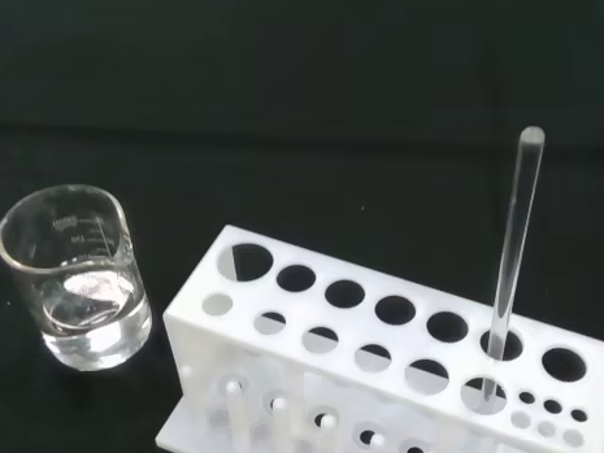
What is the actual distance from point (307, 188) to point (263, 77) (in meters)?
0.15

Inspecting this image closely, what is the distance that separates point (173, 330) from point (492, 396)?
0.556ft

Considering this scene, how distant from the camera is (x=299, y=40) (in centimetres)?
73.9

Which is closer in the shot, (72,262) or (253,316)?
(253,316)

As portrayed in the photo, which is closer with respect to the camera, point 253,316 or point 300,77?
point 253,316

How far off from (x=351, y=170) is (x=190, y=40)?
0.23 meters

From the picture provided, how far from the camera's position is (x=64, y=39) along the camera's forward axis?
2.457ft

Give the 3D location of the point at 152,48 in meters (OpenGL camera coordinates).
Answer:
(-0.134, 0.161, -0.735)

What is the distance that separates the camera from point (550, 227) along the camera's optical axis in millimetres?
565

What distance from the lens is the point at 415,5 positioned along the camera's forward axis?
0.77 m

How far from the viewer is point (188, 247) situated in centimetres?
56.5

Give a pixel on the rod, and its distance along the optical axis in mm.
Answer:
(511,268), 317 mm

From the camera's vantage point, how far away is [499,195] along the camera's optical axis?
0.59m

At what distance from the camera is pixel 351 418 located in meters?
0.46

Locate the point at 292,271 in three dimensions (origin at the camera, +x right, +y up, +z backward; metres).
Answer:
(-0.005, -0.025, -0.438)

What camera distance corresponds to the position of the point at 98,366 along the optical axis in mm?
493

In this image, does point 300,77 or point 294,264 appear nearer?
point 294,264

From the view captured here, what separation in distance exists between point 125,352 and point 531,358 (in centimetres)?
24.9

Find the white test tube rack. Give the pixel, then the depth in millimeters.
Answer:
(398, 390), 373 millimeters
